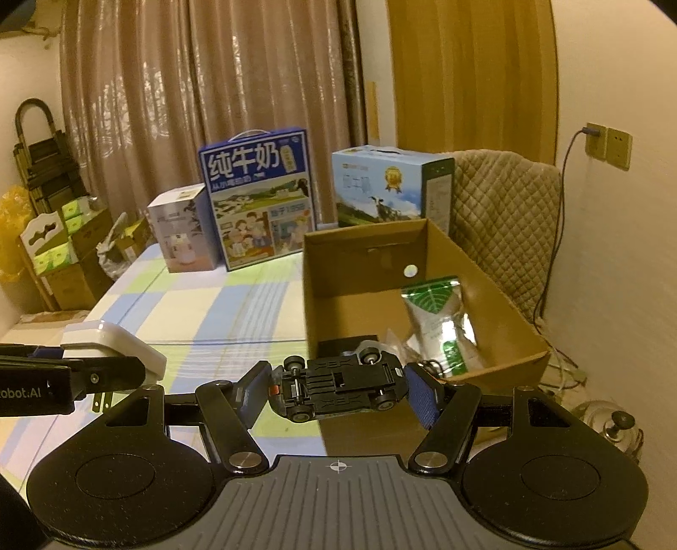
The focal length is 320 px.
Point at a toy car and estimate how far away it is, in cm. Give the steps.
Location: (339, 387)
Edge pixels: (269, 393), (403, 373)
Size in pixels = sqrt((403 - 269)^2 + (393 - 373)^2) = 135 px
Actual size: about 5.6 cm
Distance = focal length * actual size / size in pixels = 320 * 5.6 / 135 = 13.3 cm
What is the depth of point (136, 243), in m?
1.125
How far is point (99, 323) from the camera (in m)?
0.147
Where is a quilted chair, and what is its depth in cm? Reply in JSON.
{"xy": [504, 212], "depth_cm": 76.0}
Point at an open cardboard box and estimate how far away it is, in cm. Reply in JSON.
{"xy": [339, 271], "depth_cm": 53.5}
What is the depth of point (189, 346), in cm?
48.6
